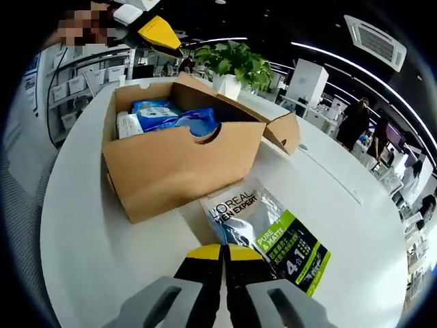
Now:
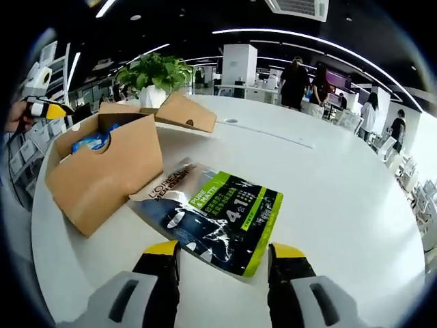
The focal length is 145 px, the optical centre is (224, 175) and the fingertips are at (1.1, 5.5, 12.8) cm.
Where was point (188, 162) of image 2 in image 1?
[256, 185]
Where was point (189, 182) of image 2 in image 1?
[257, 213]
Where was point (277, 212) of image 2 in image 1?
[323, 271]
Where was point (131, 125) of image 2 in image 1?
[244, 126]
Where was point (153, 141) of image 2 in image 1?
[251, 150]
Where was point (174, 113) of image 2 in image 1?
[280, 128]
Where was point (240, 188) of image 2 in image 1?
[301, 237]
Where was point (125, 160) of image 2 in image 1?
[219, 161]
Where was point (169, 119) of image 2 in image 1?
[274, 133]
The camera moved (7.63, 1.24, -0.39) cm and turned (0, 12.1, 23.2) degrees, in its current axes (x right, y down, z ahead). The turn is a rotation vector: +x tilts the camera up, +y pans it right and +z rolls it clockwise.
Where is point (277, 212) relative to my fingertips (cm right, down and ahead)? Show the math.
Same point in image 1: (323, 271)
Lens distortion: too large to triangulate
Estimated depth ≈ 15.8 cm
Right of the camera ≈ 6.3 cm
Down from the camera ≈ 4.3 cm
Offset = (right, down, depth) − fingertips = (6.3, 4.3, 15.8) − (1.1, 5.5, 12.8) = (5.2, -1.2, 3.0) cm
Would the fingertips close on that exact spot? no
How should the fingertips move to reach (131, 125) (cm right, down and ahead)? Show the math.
Same point in image 1: (244, 126)
Lens distortion: too large to triangulate
Estimated depth ≈ 13.2 cm
Right of the camera ≈ -10.4 cm
Down from the camera ≈ -5.7 cm
Offset = (right, down, depth) − fingertips = (-10.4, -5.7, 13.2) − (1.1, 5.5, 12.8) = (-11.5, -11.2, 0.4) cm
Would the fingertips close on that exact spot? no
